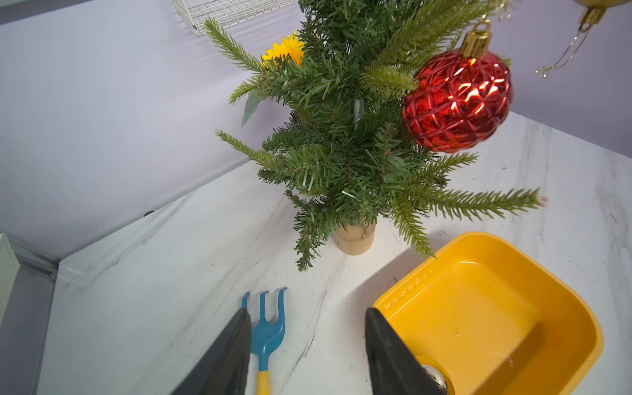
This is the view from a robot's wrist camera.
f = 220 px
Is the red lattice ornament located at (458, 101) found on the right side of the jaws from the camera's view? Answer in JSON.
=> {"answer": true}
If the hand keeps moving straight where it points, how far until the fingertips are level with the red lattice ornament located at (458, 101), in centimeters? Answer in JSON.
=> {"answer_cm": 6.9}
